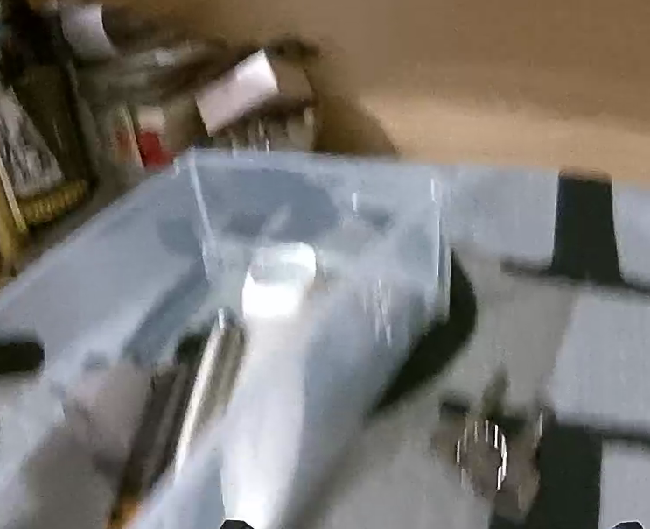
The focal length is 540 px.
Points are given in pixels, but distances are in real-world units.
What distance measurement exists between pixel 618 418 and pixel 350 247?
15.8 centimetres

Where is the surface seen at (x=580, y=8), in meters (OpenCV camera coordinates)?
(0.180, -0.211, 0.354)

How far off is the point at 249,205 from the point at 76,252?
101mm

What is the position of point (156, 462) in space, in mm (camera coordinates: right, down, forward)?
(-67, 71, 190)

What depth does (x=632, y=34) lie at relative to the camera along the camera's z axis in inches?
13.62

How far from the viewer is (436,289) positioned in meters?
0.262

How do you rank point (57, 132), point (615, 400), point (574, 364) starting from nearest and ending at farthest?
point (615, 400)
point (574, 364)
point (57, 132)

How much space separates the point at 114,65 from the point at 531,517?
43.6cm

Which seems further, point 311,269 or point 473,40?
point 473,40

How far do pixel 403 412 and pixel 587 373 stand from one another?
88 mm

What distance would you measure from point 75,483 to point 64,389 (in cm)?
7.1

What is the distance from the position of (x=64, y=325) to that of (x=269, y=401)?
0.129m

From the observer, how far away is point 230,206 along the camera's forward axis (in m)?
0.316

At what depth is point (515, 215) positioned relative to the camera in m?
0.350

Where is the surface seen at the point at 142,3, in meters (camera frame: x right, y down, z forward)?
(-0.191, -0.269, 0.480)

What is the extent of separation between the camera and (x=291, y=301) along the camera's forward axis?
23.8 cm

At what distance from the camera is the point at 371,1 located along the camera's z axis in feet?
1.365

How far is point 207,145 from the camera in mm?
436

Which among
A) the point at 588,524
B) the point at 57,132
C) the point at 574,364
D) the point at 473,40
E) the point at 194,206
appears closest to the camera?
the point at 588,524

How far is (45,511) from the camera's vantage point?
202 mm

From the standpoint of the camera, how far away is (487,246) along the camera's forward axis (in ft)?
1.057

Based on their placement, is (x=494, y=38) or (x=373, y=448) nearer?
(x=373, y=448)

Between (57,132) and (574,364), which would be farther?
(57,132)
